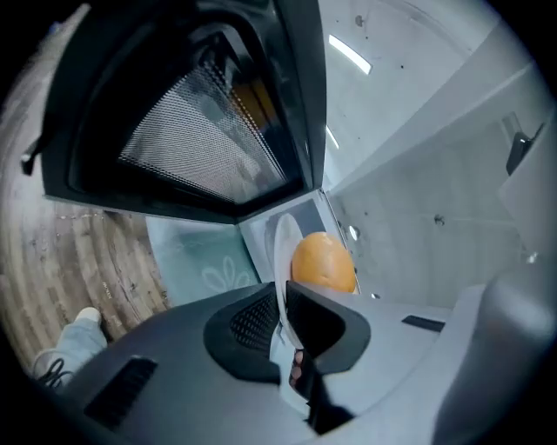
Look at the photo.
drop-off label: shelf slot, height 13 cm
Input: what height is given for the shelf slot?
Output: The shelf slot height is given as 13 cm.
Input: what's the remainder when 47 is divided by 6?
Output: 5
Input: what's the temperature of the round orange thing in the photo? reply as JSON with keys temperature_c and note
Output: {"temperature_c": null, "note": "can't tell temperature from a photo"}
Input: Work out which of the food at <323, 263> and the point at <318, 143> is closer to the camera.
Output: The food at <323, 263>
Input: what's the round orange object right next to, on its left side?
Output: a thin white object
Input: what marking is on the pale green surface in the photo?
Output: a white flower-like outline
